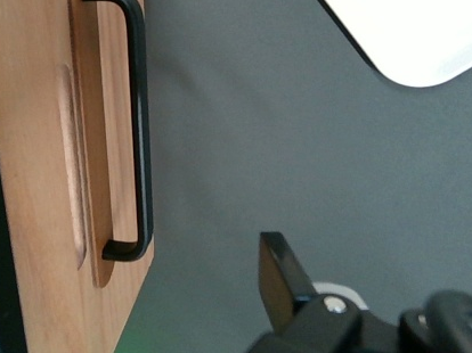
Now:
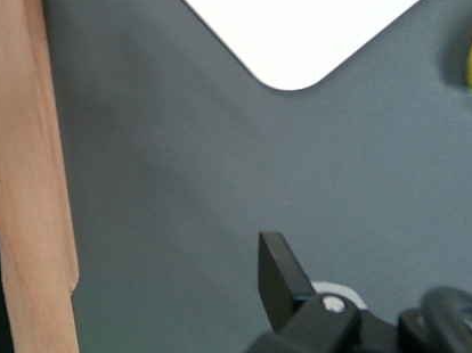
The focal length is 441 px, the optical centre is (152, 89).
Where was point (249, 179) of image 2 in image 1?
[348, 174]
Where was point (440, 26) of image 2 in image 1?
out of view
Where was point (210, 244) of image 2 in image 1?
[296, 234]
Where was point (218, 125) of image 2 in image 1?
[323, 117]
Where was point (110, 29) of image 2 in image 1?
[216, 5]
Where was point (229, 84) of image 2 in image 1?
[343, 75]
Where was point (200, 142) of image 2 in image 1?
[300, 132]
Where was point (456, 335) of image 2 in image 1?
on the gripper
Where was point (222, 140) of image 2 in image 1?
[326, 132]
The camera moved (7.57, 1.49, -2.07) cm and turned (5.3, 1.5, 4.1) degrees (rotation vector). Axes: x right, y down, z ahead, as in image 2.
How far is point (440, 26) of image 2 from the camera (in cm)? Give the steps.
Match in image 1: out of view, so can't triangulate
Depth ~ 32.1 cm
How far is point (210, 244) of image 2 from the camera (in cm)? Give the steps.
Match in image 1: (296, 234)
Lens distortion: small
Corrected for the turn = (296, 234) rotated by (-5.3, -1.5, -4.1) degrees = (300, 269)
Disparity in x = 300 - 210 = 90 px
Pixels from centre = 300 - 152 = 148 px
Depth = (focal length * move right - pixels from centre * move ahead) / disparity = (441 * 7.57 - 148 * (-2.07)) / 90 = (3338.37 - (-306.36)) / 90 = 3644.73 / 90 = 40.5 cm
